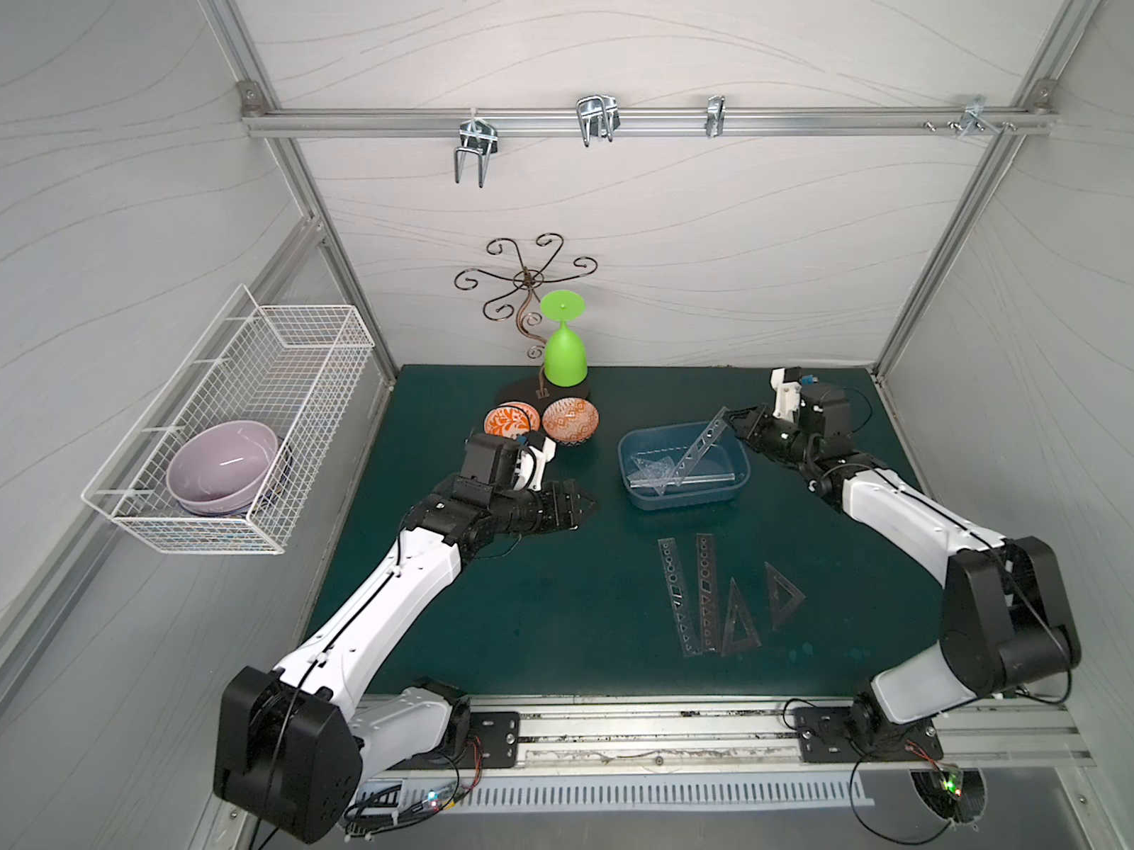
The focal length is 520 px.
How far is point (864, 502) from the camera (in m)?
0.618
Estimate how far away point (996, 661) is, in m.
0.447
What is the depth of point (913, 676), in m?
0.587
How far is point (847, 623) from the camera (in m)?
0.865
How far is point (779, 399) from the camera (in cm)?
80.7
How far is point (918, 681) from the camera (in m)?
0.579
